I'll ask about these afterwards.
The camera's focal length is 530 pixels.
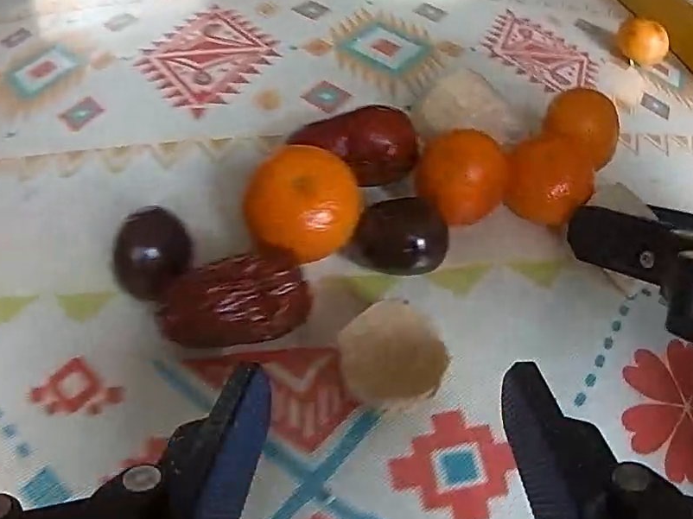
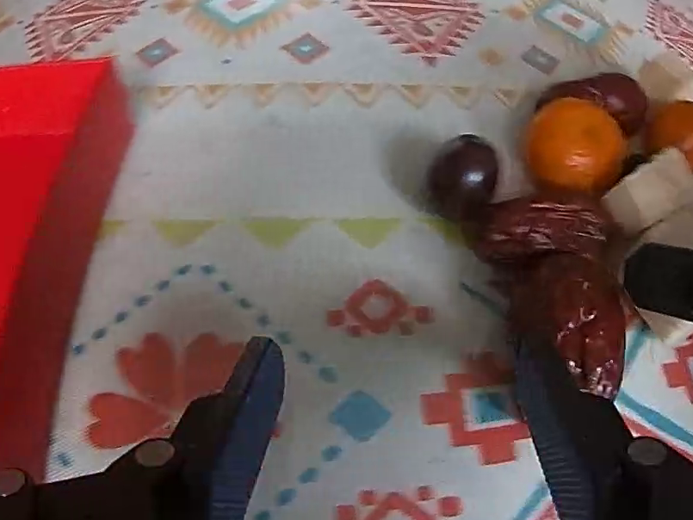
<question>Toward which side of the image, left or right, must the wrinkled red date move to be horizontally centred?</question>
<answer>left</answer>
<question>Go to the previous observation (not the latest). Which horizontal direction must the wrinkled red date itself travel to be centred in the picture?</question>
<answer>right</answer>
